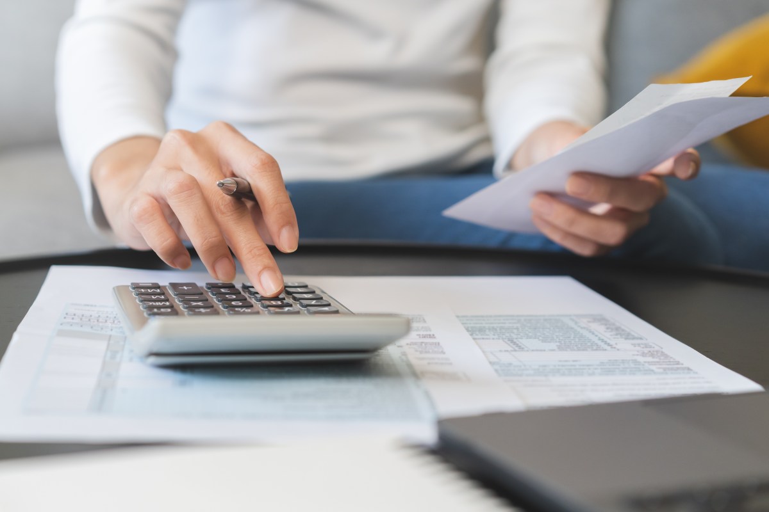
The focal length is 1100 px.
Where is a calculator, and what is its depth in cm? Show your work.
Location: (247, 326)
Edge pixels: (120, 316), (406, 332)
Size in the image = √((406 − 120)² + (332 − 316)²) = 286 px
Physical size ≈ 14.0 cm
Distance from the camera = focal length × physical size ÷ size in the image = 1100 × 14.0 ÷ 286 = 53.8 cm
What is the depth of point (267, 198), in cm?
65.6
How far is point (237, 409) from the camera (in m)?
0.510
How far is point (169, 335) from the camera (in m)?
0.520
